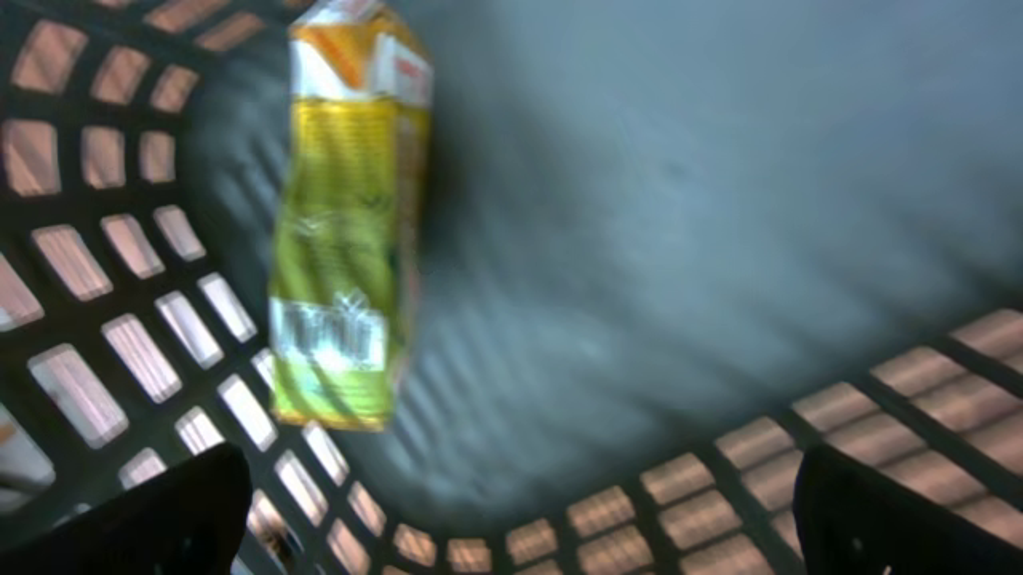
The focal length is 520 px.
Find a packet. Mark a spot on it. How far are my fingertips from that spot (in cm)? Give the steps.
Where the fingertips would meet: pixel (508, 472), depth ≈ 9.5 cm
Packet: pixel (342, 273), depth ≈ 16.5 cm
Forward = object depth - fingertip depth = 16.5 - 9.5 = 7.0 cm
Right of the fingertips ≈ -5.3 cm
Down from the fingertips ≈ -3.8 cm
Total distance = √(forward² + right² + down²) = √(7.0² + (-5.3)² + (-3.8)²) = 9.6 cm
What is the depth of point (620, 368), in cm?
23.6
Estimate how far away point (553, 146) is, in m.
0.213
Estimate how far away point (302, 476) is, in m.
0.196
